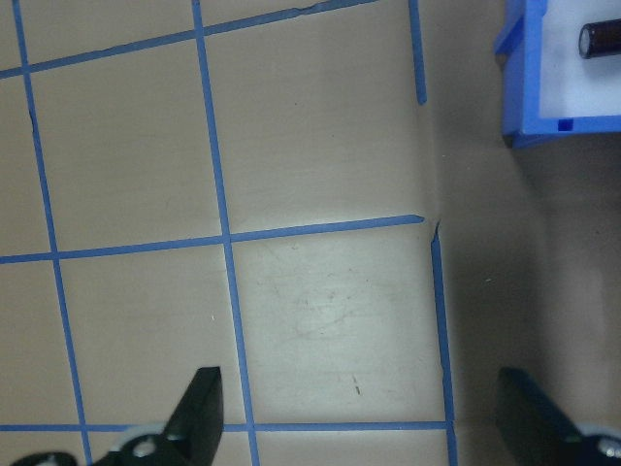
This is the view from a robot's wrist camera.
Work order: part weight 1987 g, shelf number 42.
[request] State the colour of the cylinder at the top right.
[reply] The cylinder is black or very dark brown.
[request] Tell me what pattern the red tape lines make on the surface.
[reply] A grid, but the lines are blue.
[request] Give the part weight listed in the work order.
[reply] 1987 g
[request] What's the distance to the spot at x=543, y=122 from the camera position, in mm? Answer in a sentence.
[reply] The z-distance from the camera to the spot at x=543, y=122 is 339 mm.
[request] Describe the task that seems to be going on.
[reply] The gripper seems to be moving over a marked surface, perhaps to pick up or place an object by the bin in the corner, though it isn't holding anything visible.
